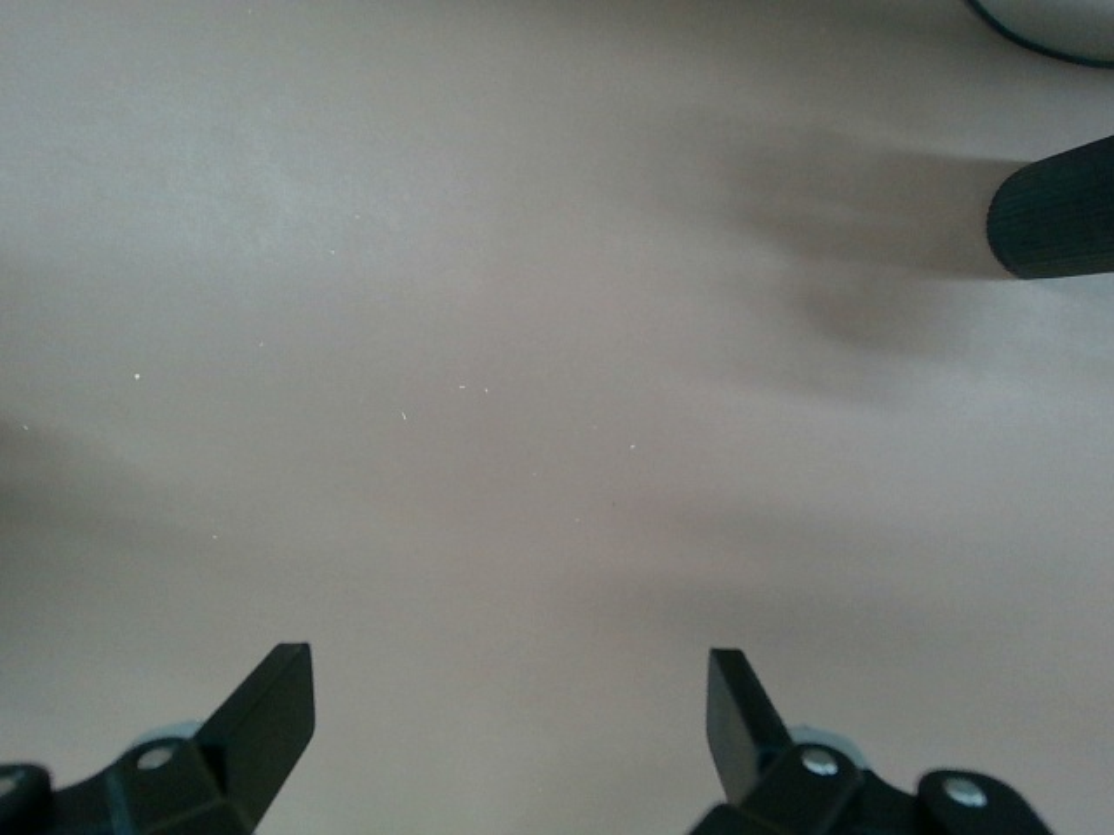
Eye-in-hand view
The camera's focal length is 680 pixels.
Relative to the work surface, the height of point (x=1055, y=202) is 9.4 cm.
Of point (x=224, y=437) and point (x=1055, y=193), point (x=224, y=437) is lower.
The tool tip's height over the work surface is 40.8 cm.
